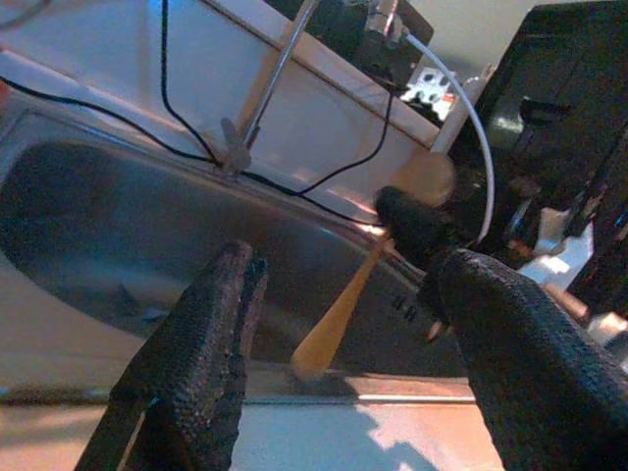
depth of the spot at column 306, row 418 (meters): 0.179
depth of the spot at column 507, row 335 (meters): 0.073
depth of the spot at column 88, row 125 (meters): 0.438
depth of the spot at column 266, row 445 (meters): 0.154
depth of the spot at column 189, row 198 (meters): 0.497
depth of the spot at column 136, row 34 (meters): 0.479
